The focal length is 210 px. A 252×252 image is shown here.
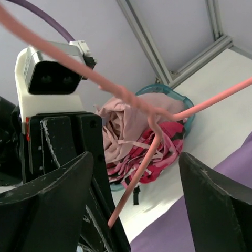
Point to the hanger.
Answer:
(235, 88)

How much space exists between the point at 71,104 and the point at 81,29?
0.47 m

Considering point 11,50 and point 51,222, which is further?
point 11,50

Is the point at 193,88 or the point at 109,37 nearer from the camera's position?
the point at 109,37

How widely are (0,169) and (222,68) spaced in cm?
73.0

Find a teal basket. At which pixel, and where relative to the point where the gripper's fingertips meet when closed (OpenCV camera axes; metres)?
(178, 97), offset (0.159, -0.110, 0.489)

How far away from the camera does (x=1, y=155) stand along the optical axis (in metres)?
0.25

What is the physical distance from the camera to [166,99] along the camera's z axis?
0.57m

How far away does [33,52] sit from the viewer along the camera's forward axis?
0.16m

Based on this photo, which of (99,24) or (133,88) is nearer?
(99,24)

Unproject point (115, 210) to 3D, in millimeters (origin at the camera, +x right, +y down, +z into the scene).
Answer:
(-8, 67, 163)

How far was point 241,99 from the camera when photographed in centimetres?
61.3

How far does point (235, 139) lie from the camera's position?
55.4 centimetres

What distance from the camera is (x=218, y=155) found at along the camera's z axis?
555 millimetres

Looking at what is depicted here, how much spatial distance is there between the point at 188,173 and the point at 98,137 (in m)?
0.10

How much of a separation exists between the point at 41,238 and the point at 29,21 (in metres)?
0.60

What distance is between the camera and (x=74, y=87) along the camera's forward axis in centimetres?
20.2

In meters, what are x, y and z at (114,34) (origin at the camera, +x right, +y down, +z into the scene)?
(-0.035, -0.282, 0.634)

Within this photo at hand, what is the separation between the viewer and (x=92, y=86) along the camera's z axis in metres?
0.72
